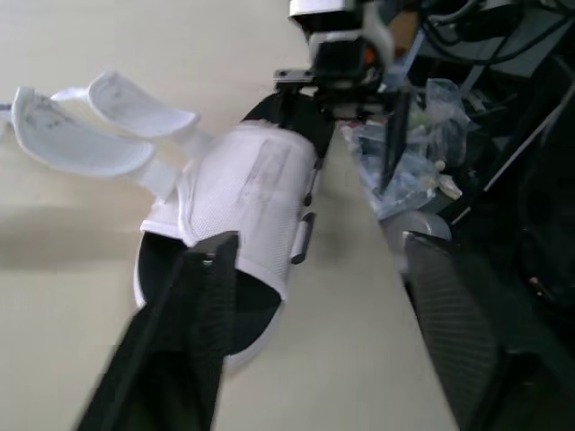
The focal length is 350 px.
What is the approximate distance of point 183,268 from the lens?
73 millimetres

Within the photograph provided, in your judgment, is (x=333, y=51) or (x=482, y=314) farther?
(x=333, y=51)

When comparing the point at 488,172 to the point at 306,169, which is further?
the point at 488,172

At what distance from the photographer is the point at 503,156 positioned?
1.595 feet

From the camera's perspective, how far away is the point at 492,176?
0.507 m

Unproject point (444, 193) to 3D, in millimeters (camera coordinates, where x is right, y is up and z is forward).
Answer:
(517, 72, 1180)

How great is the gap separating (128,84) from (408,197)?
1027 mm

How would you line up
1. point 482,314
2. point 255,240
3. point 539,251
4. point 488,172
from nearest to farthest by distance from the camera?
point 482,314 → point 255,240 → point 539,251 → point 488,172

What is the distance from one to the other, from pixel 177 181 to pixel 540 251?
1.024 feet

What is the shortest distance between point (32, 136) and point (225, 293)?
0.160 meters

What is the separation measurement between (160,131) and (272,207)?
8.2 cm

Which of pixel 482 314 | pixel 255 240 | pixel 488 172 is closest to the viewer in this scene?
pixel 482 314

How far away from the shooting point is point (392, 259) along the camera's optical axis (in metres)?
0.277

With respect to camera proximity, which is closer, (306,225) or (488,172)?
(306,225)

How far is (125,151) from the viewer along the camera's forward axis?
0.660 ft

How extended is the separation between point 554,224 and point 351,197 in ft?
0.569

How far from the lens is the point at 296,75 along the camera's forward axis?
266 millimetres

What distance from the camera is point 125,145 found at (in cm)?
20.4

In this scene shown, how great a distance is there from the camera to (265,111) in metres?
0.275

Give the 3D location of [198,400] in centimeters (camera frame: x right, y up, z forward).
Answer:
(-1.7, -3.5, 6.6)

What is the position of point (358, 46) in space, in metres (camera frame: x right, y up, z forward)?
(0.047, 0.116, 0.240)

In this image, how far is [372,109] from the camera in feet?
0.887

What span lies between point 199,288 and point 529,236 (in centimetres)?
35.3
